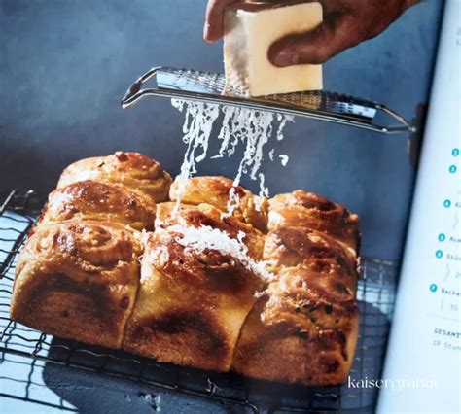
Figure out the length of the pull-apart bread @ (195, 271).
From one end to the other, the pull-apart bread @ (195, 271) is roughly 22.0cm.
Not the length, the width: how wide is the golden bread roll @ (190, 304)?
The estimated width of the golden bread roll @ (190, 304) is 7.5cm.
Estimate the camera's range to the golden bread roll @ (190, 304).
From the look of it, the golden bread roll @ (190, 304) is 75.1cm from the camera.
